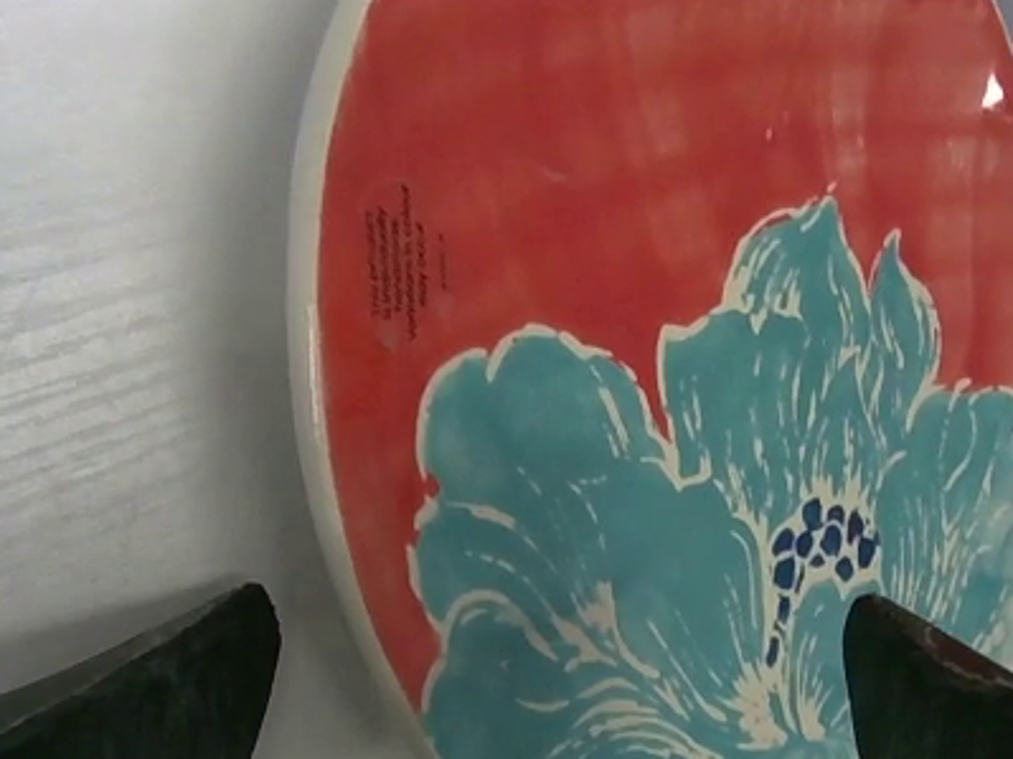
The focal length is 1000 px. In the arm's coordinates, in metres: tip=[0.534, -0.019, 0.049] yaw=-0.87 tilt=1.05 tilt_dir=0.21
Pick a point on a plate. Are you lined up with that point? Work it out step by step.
Plate: pixel (684, 298)
Spot straight below the gripper: (504, 606)
Gap right in the picture ≈ 0.046 m
Gap up in the picture ≈ 0.056 m
Picture right, in the arm's axes = (cos(yaw), sin(yaw)) = (cos(-0.87), sin(-0.87)) = (0.645, -0.764)
Picture up, in the arm's axes = (-sin(yaw), cos(yaw)) = (0.764, 0.645)
Move = gap right * picture right + gap up * picture up = 0.046 * (0.645, -0.764) + 0.056 * (0.764, 0.645) = (0.072, 0.001) m
New position = tip + move = (0.534, -0.019) + (0.072, 0.001) = (0.606, -0.018) m
Distance to move = sqrt(0.072^2 + 0.001^2) = 0.072 m
Lined up (within 0.02 m)? 0.072 >= 0.02, so no
